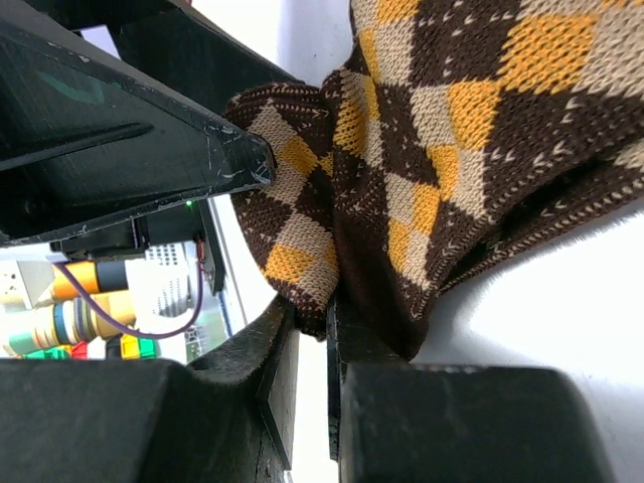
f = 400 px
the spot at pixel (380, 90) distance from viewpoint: 9.9 centimeters
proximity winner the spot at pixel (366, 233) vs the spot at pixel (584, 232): The spot at pixel (584, 232)
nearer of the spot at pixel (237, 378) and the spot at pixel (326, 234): The spot at pixel (237, 378)
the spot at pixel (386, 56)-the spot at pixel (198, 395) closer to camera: The spot at pixel (198, 395)
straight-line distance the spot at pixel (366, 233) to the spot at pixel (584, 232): 5.9 centimeters
